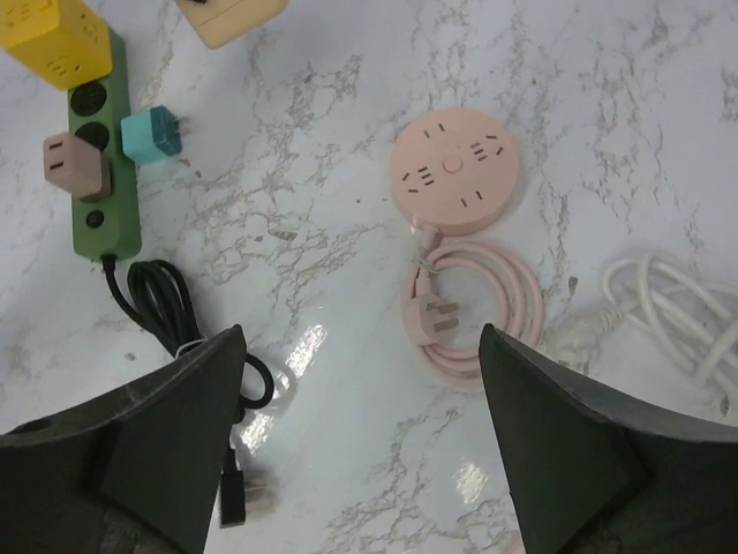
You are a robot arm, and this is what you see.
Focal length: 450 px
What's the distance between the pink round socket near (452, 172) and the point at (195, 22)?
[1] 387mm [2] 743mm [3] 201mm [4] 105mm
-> 3
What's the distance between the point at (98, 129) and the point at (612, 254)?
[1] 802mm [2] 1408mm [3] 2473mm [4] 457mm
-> 4
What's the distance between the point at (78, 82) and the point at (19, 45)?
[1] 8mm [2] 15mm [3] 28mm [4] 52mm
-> 4
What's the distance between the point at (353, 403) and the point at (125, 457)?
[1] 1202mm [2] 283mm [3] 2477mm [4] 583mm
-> 2
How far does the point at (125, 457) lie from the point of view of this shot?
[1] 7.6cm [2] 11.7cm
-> 1
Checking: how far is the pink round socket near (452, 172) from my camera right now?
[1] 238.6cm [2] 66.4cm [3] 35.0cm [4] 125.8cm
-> 3
